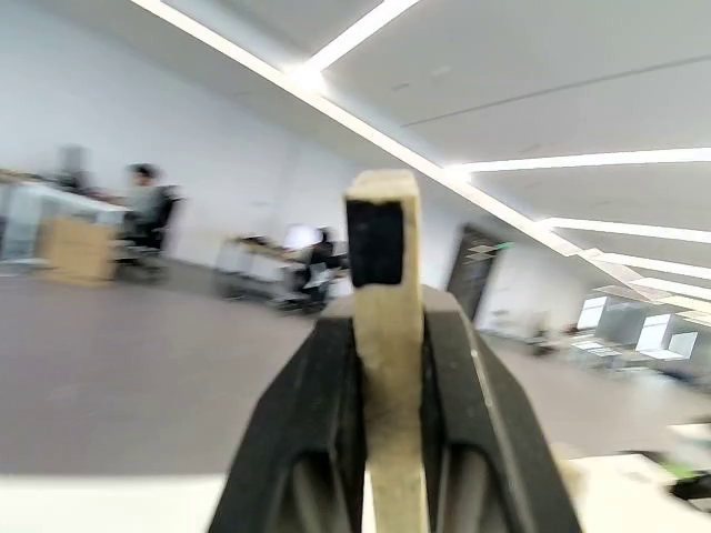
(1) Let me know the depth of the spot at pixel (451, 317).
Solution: approximately 0.074 metres
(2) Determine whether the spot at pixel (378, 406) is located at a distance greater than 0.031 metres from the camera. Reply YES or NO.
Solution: YES
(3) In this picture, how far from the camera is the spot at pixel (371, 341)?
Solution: approximately 0.069 metres
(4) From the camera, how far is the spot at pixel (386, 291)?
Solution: approximately 0.065 metres
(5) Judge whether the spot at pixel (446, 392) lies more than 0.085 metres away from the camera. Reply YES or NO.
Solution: NO
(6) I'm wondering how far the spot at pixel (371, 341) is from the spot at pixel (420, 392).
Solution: approximately 0.016 metres
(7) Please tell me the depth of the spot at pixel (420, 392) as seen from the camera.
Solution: approximately 0.071 metres
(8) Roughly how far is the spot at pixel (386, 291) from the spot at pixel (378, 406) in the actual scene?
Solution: approximately 0.027 metres
